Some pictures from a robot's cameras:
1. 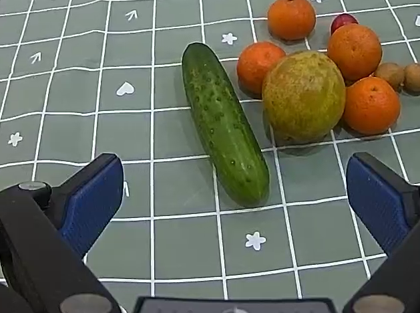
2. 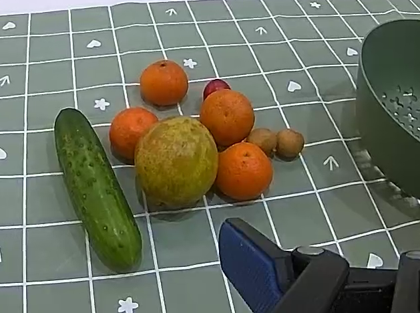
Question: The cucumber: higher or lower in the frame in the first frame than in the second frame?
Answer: higher

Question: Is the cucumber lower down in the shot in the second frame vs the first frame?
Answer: yes

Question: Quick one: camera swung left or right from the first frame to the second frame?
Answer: right

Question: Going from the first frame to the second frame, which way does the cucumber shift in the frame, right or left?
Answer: left

